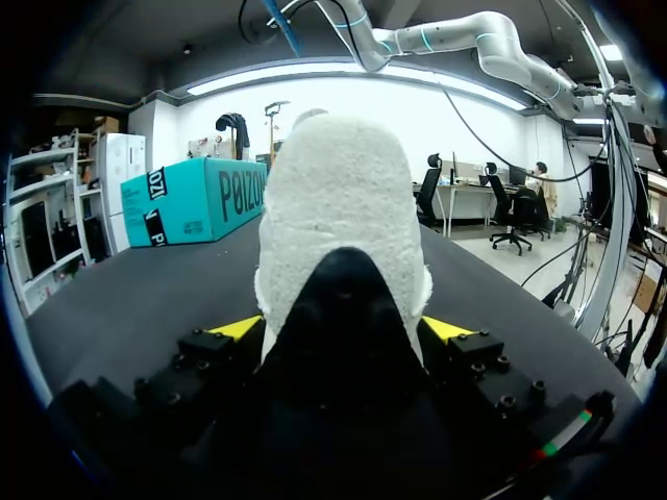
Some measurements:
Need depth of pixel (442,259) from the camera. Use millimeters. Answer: 245 millimeters
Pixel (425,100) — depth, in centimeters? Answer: 275.8 centimeters
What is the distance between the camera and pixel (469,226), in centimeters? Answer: 331.0 centimeters
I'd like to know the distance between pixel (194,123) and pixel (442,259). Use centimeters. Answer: 418.3 centimeters
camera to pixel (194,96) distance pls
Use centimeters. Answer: 252.1 centimeters
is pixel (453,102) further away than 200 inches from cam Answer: nope
